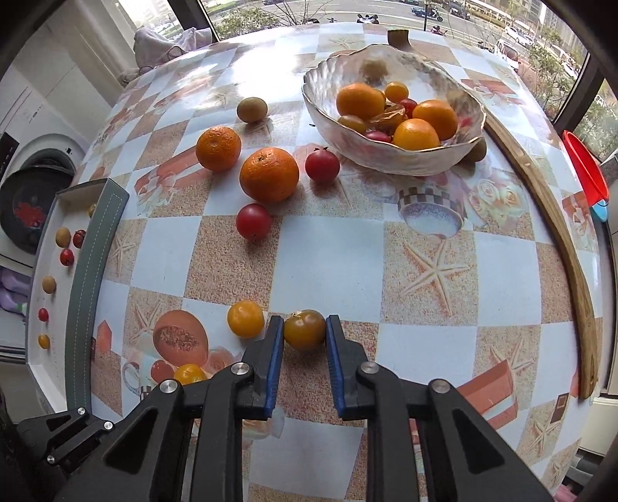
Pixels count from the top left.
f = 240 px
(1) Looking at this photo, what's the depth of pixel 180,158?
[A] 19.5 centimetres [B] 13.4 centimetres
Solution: A
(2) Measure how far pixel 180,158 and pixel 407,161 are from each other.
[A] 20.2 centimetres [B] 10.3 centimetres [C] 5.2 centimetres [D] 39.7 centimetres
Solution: A
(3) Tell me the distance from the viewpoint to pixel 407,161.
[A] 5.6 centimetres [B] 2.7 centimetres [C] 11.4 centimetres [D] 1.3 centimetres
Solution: C
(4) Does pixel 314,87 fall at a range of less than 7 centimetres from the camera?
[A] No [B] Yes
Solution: A
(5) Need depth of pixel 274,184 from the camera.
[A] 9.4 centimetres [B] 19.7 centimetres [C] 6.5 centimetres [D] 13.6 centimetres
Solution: D
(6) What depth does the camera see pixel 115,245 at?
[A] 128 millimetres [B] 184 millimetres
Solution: B
